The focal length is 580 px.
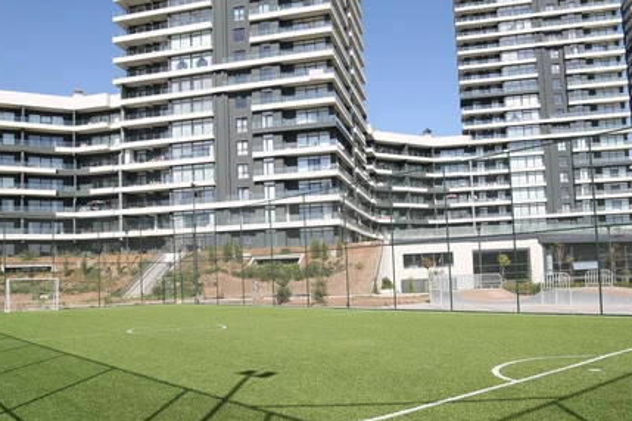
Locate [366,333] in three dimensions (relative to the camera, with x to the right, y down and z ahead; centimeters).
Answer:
(121, 298, 1410)

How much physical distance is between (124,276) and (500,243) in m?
26.9

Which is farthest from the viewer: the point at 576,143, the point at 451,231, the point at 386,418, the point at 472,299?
the point at 576,143

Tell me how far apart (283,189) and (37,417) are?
189ft

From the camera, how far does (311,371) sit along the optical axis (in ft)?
27.7

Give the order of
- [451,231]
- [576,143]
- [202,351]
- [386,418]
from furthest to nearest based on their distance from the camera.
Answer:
[576,143]
[451,231]
[202,351]
[386,418]

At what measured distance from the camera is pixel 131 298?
36.6 meters

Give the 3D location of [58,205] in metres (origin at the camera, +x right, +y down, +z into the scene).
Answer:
(-32.18, -0.64, 71.74)

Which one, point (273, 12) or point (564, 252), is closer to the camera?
point (564, 252)

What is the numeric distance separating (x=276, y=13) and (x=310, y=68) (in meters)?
7.28

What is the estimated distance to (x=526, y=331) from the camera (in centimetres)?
1351

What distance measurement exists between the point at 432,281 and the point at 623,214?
57.8m

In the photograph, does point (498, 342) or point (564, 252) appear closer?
point (498, 342)

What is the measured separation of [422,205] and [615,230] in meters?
36.2

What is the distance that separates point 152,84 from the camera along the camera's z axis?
71.1 metres

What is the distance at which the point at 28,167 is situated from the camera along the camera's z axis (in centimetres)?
6988

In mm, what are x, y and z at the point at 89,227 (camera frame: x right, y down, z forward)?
(-27789, 2074, 70430)

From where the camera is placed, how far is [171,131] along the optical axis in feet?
226

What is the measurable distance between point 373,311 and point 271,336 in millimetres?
9202

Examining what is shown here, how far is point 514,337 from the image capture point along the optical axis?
40.3ft

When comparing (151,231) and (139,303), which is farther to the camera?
(151,231)

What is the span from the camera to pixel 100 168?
7084 centimetres

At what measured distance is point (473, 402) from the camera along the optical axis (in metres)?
6.17
